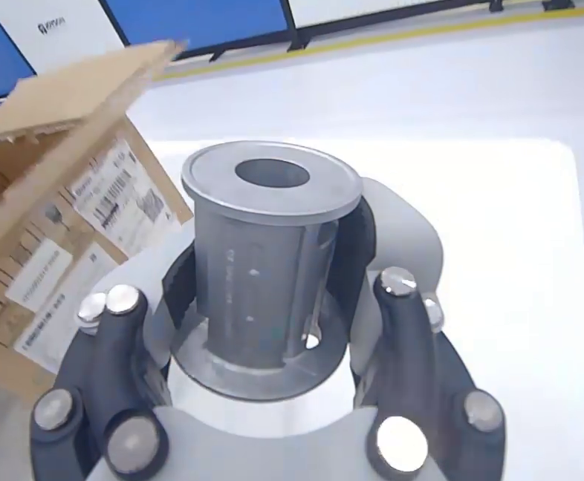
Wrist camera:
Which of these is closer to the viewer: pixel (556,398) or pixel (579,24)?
pixel (556,398)
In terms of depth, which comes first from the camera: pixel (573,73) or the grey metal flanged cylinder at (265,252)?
grey metal flanged cylinder at (265,252)
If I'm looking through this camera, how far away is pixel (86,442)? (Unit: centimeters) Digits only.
7.1
